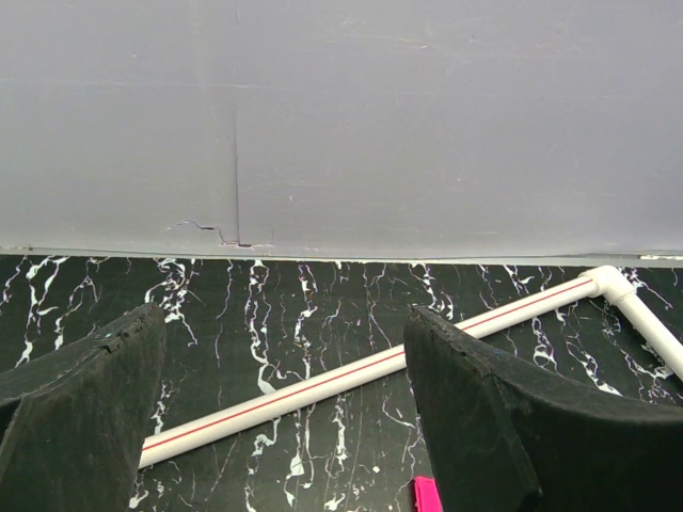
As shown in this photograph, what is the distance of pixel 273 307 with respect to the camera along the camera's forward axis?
554 mm

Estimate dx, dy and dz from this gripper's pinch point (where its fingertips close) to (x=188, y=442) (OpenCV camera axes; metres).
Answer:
(-0.128, 0.160, 0.280)

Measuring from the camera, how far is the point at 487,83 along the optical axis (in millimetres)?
452

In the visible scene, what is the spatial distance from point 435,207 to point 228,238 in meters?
0.26

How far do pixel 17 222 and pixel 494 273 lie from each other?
615 millimetres

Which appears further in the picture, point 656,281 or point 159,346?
point 656,281

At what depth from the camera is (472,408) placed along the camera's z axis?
0.317 feet

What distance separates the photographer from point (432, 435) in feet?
0.40

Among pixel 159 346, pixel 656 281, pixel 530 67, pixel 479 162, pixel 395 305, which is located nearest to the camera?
pixel 159 346

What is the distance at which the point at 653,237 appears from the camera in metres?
0.67

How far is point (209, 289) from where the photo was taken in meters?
0.56

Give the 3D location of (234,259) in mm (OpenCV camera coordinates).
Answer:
(-139, 5, 587)

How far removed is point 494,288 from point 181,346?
397mm

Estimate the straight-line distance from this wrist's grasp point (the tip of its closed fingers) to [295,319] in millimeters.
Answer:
407

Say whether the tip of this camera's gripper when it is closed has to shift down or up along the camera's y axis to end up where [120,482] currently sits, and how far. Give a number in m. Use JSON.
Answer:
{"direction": "down", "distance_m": 0.036}

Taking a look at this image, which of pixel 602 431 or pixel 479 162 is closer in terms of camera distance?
pixel 602 431

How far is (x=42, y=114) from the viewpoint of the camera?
423 millimetres

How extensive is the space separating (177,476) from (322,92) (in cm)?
39.6

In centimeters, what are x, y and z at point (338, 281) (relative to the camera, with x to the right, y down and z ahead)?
(-0.5, 3.2, 59.0)

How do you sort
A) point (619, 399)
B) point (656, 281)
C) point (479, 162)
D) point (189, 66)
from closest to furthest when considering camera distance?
1. point (619, 399)
2. point (189, 66)
3. point (479, 162)
4. point (656, 281)

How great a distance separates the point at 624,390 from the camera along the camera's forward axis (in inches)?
21.88

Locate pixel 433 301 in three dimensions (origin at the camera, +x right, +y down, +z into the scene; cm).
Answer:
(11.4, 5.7, 59.2)

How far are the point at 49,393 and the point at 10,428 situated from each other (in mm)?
12

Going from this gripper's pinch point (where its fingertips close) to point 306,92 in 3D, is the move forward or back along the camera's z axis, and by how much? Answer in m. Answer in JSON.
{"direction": "forward", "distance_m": 0.289}

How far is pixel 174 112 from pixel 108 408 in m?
0.40

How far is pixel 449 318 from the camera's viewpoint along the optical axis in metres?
0.58

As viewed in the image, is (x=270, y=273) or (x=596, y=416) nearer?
(x=596, y=416)
